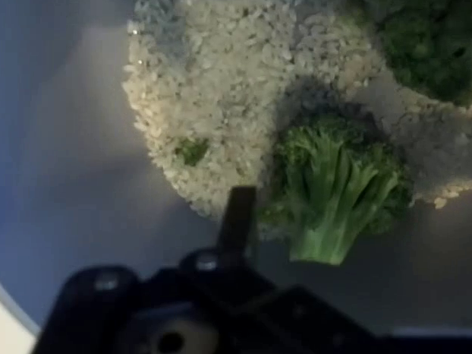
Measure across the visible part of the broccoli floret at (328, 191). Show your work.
Physical size ≈ 5.8 cm
Endpoints: (275, 145), (375, 233)
Size in the image = √((375 - 275)² + (233 - 145)²) = 133 px
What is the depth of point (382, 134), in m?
0.242
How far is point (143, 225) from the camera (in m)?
0.216
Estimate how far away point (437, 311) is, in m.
0.208
